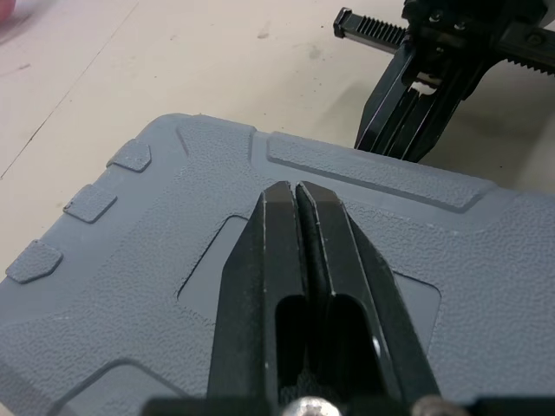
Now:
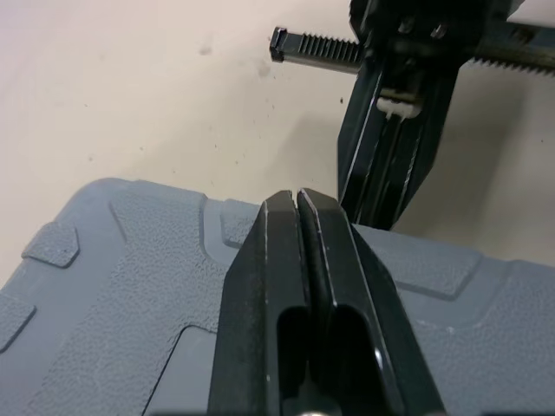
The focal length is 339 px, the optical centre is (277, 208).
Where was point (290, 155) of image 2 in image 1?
[331, 123]
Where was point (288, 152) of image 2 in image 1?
[329, 121]
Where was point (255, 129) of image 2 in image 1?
[301, 101]
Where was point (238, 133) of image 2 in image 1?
[285, 104]
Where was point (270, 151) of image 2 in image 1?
[314, 119]
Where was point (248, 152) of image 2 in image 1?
[293, 119]
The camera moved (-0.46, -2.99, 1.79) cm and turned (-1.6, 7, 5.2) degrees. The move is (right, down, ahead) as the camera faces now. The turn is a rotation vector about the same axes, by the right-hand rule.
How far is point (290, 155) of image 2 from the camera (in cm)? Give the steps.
In image 1: (331, 123)
Lens distortion: small
Corrected for the turn = (331, 123) rotated by (1.6, -7, -5.2) degrees = (281, 111)
Shift in y = 111 − 155 = -44 px
Pixels from centre = 111 − 208 = -97 px
Depth = (focal length × move down − pixels from centre × move ahead) ÷ shift = (339 × (-2.99) − (-97) × 1.79) ÷ (-44) = (-1013.61 − (-173.63)) ÷ (-44) = -839.98 ÷ (-44) = 19.1 cm
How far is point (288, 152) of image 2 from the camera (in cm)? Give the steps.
In image 1: (329, 121)
Lens distortion: small
Corrected for the turn = (329, 121) rotated by (1.6, -7, -5.2) degrees = (279, 109)
Shift in y = 109 − 152 = -43 px
Pixels from centre = 109 − 208 = -99 px
Depth = (focal length × move down − pixels from centre × move ahead) ÷ shift = (339 × (-2.99) − (-99) × 1.79) ÷ (-43) = (-1013.61 − (-177.21)) ÷ (-43) = -836.4 ÷ (-43) = 19.5 cm
